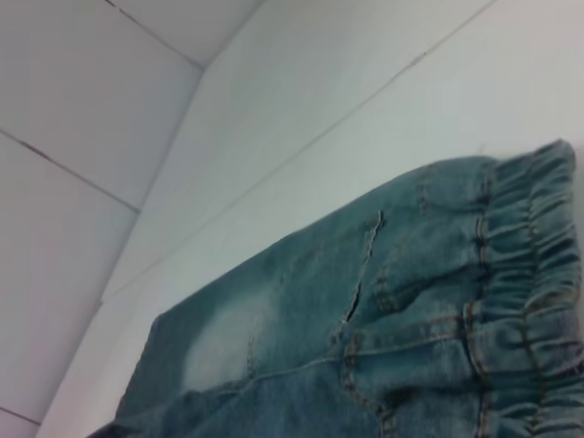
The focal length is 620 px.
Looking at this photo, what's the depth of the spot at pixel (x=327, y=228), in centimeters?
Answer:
47.2 cm
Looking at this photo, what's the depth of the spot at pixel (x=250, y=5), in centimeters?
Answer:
119.3 cm
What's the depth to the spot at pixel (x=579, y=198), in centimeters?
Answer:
28.8 cm
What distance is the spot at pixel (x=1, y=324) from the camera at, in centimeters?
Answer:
93.1 cm
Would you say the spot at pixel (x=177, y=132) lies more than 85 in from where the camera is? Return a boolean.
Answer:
False
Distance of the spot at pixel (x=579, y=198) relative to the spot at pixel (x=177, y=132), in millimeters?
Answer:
1022 mm
